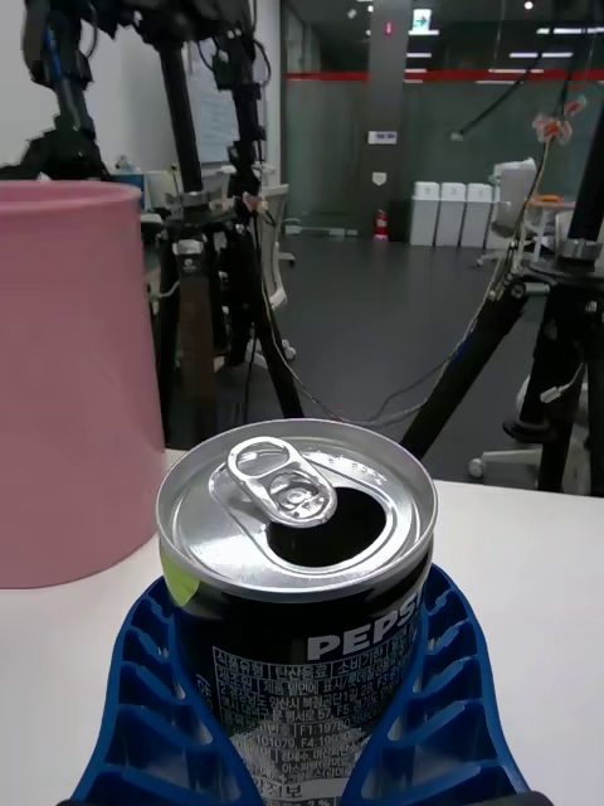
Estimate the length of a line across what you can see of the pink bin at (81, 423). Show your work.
Actual span ≈ 25.4 cm
Edges: (81, 183), (81, 577)
Apparent span = 577 - 183 = 394 px
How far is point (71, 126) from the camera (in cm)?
52.5
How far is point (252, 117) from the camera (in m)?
0.79
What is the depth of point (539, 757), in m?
0.22
